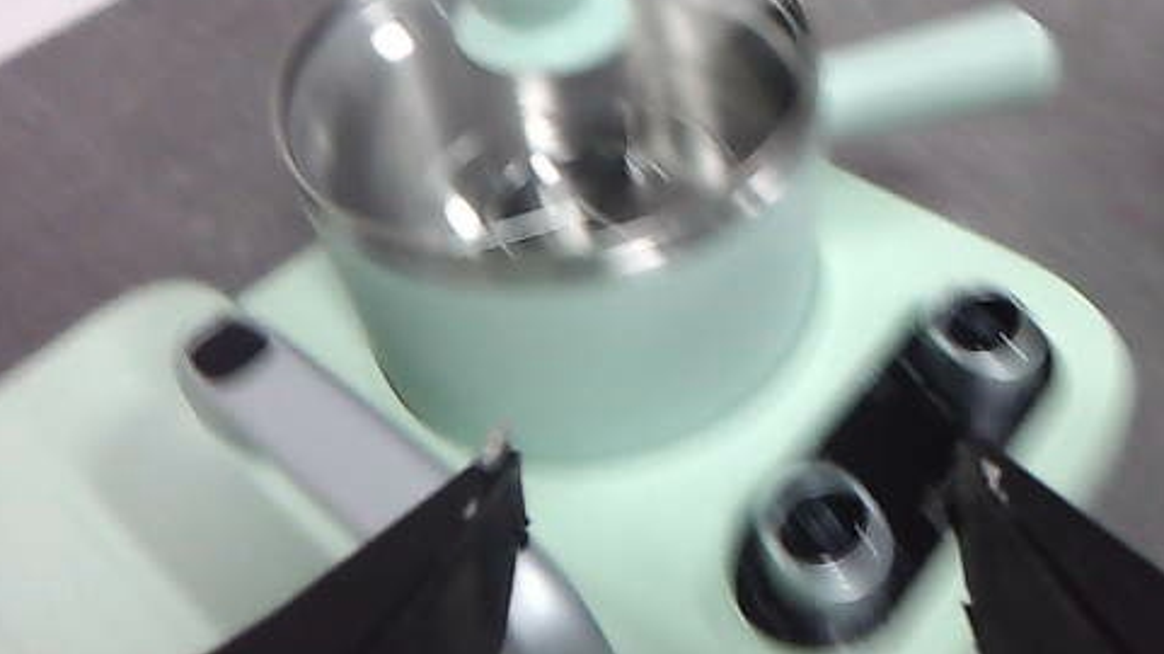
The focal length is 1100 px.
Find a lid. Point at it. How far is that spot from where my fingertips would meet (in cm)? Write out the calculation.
Where the fingertips would meet: at (745, 478), depth ≈ 12.3 cm
Lid: at (511, 49), depth ≈ 30.0 cm
Forward = object depth - fingertip depth = 30.0 - 12.3 = 17.7 cm
Right of the fingertips ≈ -6.3 cm
Down from the fingertips ≈ -7.5 cm
Total distance = √(forward² + right² + down²) = √(17.7² + (-6.3)² + (-7.5)²) = 20.2 cm
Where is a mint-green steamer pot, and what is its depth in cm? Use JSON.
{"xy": [543, 260], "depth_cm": 26.8}
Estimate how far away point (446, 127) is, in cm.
34.7
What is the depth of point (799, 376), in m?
0.35
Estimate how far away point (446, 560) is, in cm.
9.6
